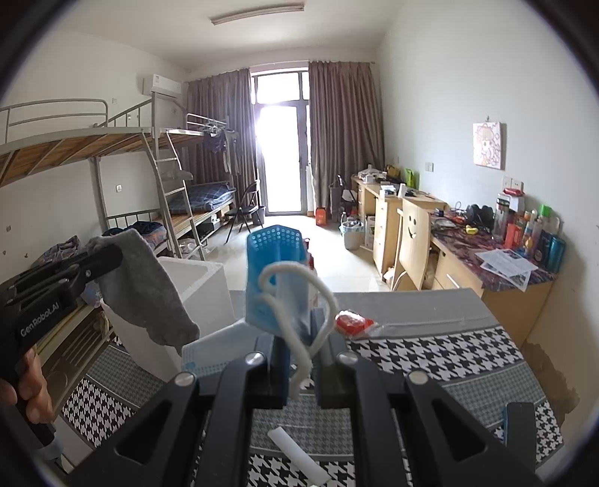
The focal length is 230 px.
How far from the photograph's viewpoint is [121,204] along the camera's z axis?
2137 millimetres

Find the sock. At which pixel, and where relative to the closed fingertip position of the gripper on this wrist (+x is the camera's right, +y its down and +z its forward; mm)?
(150, 292), offset (-135, -3, 43)

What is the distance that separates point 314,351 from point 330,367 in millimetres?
11

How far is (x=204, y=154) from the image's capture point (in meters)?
3.474

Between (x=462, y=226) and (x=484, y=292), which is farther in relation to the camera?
(x=462, y=226)

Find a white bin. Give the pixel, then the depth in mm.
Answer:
[202,289], 319 mm

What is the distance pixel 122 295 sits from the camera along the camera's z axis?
0.507ft

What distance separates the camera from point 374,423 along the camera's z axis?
46mm

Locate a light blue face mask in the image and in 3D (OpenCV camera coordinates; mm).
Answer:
[273, 270], at (-9, 5, 78)

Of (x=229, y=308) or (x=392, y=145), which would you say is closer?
(x=229, y=308)

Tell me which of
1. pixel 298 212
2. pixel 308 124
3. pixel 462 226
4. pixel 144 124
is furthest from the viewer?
pixel 298 212

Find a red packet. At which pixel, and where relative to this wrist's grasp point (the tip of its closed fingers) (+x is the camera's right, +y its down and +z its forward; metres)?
(352, 322), offset (0.101, 0.095, 0.296)

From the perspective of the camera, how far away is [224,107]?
10.231ft

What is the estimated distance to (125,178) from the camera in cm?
216.1

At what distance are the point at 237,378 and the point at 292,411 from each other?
0.935 feet

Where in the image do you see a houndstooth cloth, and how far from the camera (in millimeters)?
(431, 360), 339 millimeters

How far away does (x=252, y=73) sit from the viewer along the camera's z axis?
9.598ft

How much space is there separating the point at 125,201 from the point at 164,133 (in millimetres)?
1200

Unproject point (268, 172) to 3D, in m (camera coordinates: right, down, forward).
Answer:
(-0.544, -1.410, 3.729)

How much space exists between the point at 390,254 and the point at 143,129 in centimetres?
233.6

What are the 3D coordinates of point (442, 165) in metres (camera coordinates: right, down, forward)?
(1.237, -0.779, 1.606)

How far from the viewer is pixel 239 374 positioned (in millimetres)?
69
